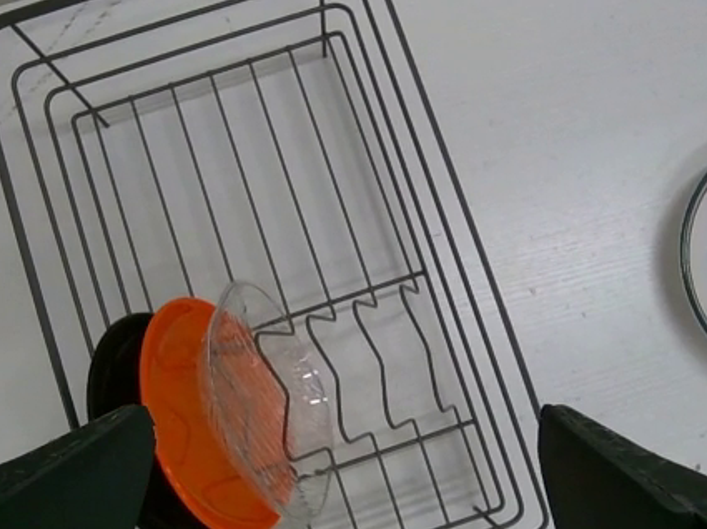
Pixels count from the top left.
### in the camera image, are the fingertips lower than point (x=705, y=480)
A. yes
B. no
B.

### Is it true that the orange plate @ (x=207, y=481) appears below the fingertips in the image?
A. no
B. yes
B.

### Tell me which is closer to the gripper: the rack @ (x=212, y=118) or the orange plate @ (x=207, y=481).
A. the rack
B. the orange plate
B.

